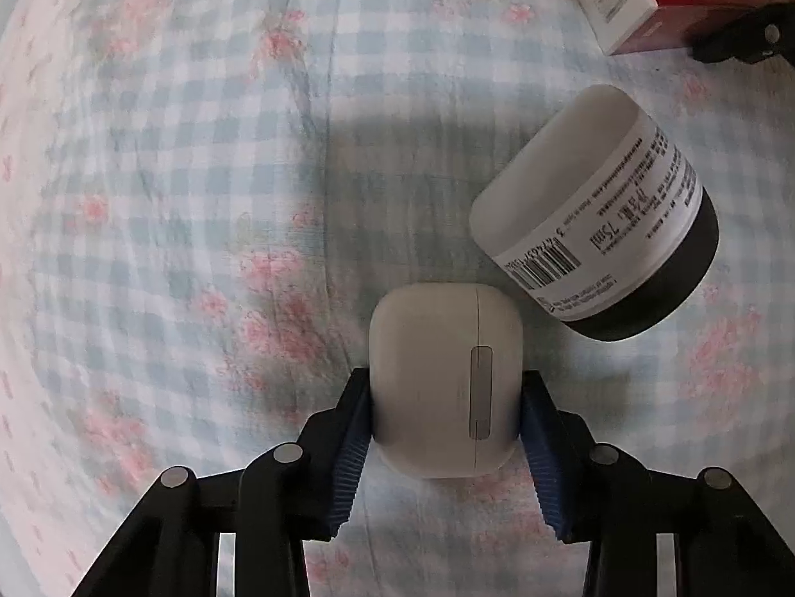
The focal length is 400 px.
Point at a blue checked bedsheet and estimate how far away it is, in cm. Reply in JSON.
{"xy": [159, 177], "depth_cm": 12.5}
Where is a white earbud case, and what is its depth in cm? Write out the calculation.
Location: (445, 378)
Edge pixels: (370, 380), (521, 380)
Span in pixels = 521 − 370 = 151 px
Real span ≈ 4.4 cm
Depth = focal length × real span ÷ span in pixels = 400 × 4.4 ÷ 151 = 11.7 cm
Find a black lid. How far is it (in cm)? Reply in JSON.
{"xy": [663, 282], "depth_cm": 9.0}
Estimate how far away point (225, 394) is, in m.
0.126
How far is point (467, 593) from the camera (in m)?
0.129
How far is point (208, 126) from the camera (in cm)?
12.6
